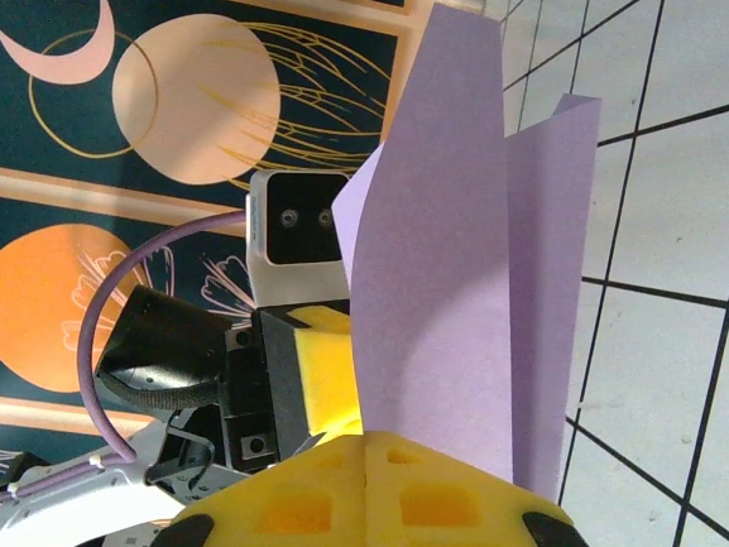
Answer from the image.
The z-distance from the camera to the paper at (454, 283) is 112 millimetres.
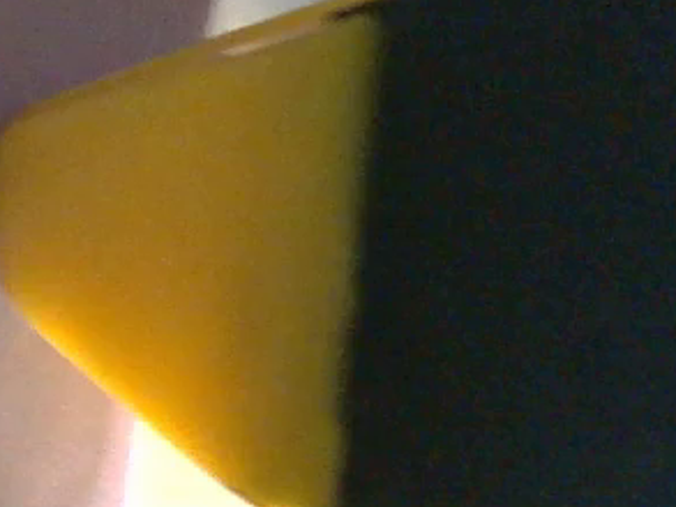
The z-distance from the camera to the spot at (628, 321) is 57 millimetres.
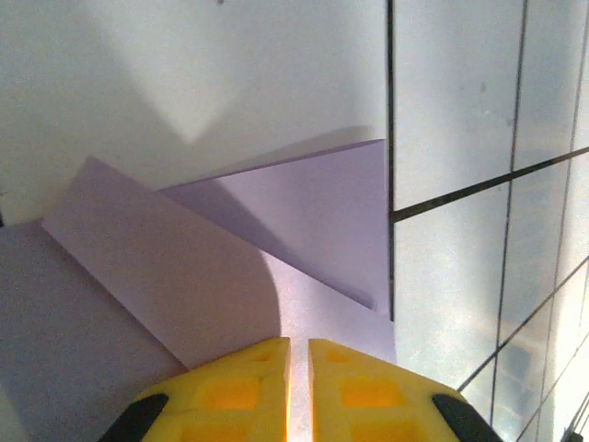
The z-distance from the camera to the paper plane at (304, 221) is 95 millimetres.
